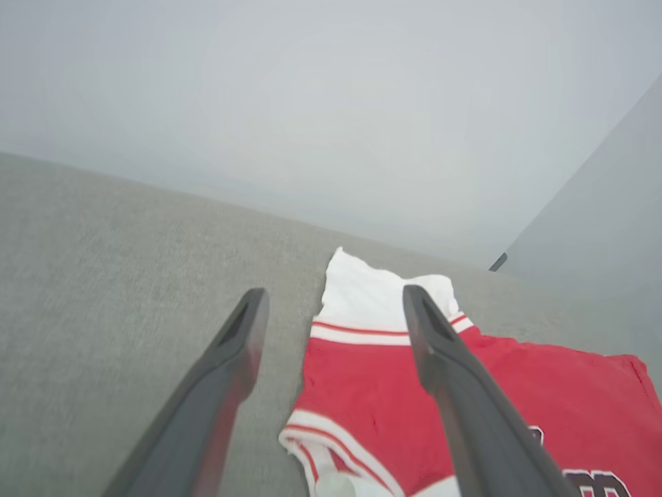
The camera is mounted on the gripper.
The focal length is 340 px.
Report the depth value at the garment located at (376,386). A rough figure will do.
Answer: ~265 mm
how about pixel (285,144), is it farther than 240 mm from the camera
Write 1 for yes and 0 for no.
Answer: 1
Judging from the image, how far is pixel (298,131) from the garment located at (376,386)? A rough figure will do.
Answer: ~378 mm
Taking depth into account, what's the distance between pixel (254,139) and pixel (243,360)? A rough figure will do.
Answer: ~475 mm
Depth reading at pixel (525,110)? A rough figure will do.
Answer: ~494 mm
depth of pixel (254,139)
A rough figure will do.
Answer: ~503 mm
